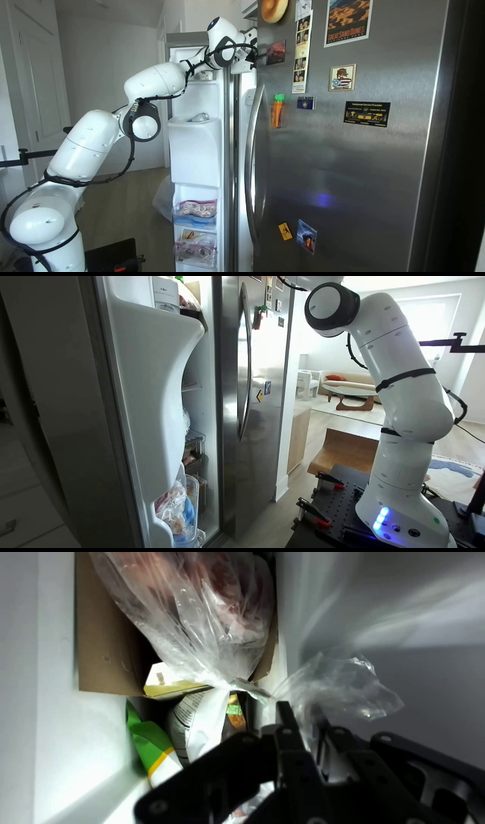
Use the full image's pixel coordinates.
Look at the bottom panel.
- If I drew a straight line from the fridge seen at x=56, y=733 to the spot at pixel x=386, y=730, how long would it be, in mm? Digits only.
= 214
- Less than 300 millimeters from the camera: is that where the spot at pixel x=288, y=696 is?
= Yep.
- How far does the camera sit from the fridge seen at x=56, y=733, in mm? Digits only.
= 149
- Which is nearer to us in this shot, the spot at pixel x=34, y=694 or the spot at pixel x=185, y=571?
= spot at pixel x=34, y=694
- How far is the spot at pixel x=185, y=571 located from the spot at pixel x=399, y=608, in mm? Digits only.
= 149
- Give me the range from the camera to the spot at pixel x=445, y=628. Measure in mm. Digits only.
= 194
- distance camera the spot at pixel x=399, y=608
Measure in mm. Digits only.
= 173
